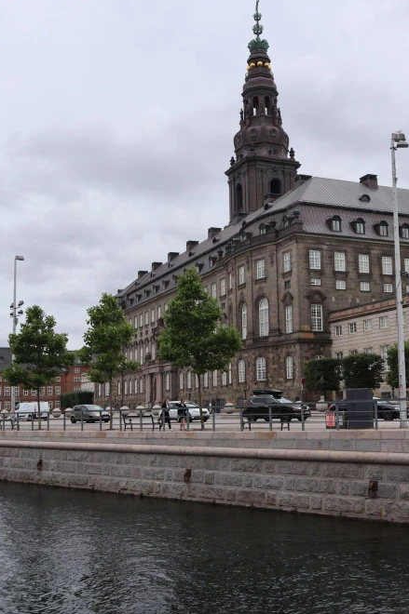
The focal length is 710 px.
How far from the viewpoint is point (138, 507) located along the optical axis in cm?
2381

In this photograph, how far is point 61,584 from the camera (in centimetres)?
1467

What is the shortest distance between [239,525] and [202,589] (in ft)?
19.4

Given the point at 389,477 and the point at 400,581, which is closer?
the point at 400,581

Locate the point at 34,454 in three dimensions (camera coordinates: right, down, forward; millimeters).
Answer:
(-7730, 6696, 32093)

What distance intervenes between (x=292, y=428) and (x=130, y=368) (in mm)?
32648

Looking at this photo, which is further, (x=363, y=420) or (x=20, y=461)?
(x=20, y=461)

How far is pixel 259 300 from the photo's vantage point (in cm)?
7754

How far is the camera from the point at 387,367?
207 ft

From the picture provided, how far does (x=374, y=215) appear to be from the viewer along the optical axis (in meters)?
78.0

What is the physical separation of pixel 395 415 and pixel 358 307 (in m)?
37.4

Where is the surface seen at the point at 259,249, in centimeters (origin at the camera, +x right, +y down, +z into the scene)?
(599, -623, 7769)

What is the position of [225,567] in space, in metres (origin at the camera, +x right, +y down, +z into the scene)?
(0.47, 5.72, 15.46)

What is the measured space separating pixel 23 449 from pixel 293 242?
45.3m

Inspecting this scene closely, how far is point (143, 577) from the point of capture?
15.0 m

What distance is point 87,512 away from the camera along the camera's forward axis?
23500mm

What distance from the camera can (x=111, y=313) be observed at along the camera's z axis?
53738 millimetres

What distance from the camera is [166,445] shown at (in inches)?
1005

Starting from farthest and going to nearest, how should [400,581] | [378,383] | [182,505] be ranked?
[378,383] > [182,505] > [400,581]

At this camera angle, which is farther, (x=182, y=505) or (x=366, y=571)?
(x=182, y=505)

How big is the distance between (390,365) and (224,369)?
655 inches

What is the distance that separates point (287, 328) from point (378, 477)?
5511cm

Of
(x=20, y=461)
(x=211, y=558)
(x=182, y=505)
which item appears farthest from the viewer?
(x=20, y=461)
